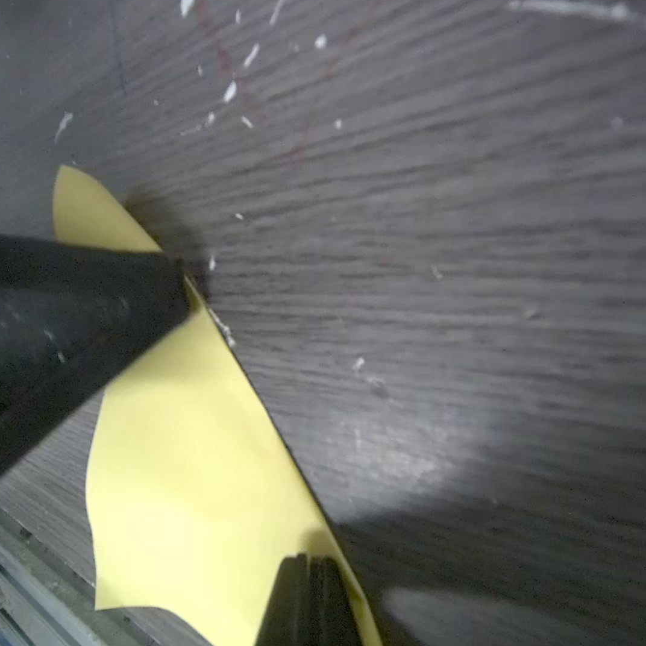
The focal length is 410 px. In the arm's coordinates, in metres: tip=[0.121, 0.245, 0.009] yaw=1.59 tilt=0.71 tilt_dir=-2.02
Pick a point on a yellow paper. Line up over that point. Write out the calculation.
Yellow paper: pixel (199, 500)
Where the gripper would land: (325, 574)
Offset right in the image: about -0.043 m
Offset up in the image: about 0.004 m
Image right, in the arm's axes = (cos(yaw), sin(yaw)) = (cos(1.59), sin(1.59)) = (-0.019, 1.000)
Image up, in the arm's axes = (-sin(yaw), cos(yaw)) = (-1.000, -0.019)
Move = offset right * image right + offset up * image up = -0.043 * (-0.019, 1.000) + 0.004 * (-1.000, -0.019) = (-0.003, -0.043) m
Goal = tip + move = (0.121, 0.245) + (-0.003, -0.043) = (0.118, 0.202) m
Length of the move = sqrt((-0.003)^2 + (-0.043)^2) = 0.043 m
Lined up before the move (within 0.02 m)? 0.043 >= 0.02, so no
